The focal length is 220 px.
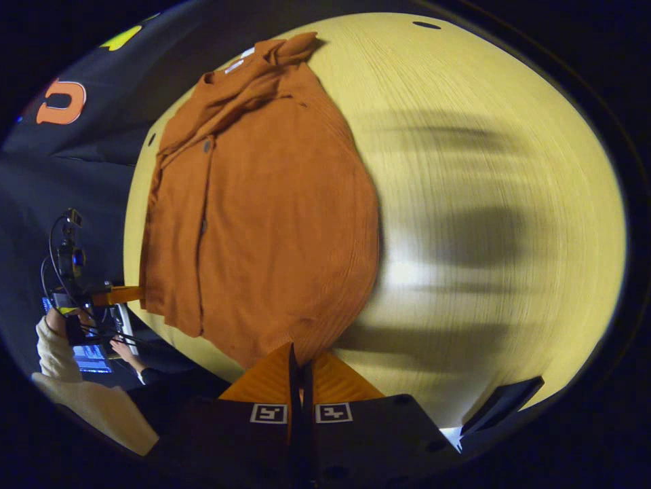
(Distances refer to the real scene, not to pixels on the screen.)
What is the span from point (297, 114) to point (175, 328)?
0.406 meters

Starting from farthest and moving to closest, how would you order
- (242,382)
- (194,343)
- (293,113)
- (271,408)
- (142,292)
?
(142,292) → (194,343) → (293,113) → (242,382) → (271,408)

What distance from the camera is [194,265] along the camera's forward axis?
0.811 feet

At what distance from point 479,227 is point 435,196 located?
0.139 feet

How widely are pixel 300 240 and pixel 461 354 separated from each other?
17.0 centimetres

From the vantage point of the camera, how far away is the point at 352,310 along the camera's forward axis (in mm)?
148

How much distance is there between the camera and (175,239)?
11.11 inches

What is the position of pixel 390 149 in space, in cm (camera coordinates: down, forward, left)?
(-8.9, 15.9, -5.6)

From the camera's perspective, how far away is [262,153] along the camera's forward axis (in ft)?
0.691

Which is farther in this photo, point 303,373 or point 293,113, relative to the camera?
point 293,113

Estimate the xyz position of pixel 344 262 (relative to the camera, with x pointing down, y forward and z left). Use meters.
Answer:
(0.015, 0.158, -0.014)

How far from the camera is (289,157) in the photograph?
0.195 meters

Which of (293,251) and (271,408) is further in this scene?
(293,251)

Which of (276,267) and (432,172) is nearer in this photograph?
(432,172)

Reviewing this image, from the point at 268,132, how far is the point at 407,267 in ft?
0.698

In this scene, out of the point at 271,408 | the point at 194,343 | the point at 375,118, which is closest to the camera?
the point at 271,408

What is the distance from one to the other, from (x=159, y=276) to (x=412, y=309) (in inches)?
15.69

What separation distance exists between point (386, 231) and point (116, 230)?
1.255m

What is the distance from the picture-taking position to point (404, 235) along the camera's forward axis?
0.498 ft

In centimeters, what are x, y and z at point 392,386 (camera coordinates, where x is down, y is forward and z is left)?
(13.3, 14.0, -6.1)

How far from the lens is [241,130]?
0.232m

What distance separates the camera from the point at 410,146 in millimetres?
152

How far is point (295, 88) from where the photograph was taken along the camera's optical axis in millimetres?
190
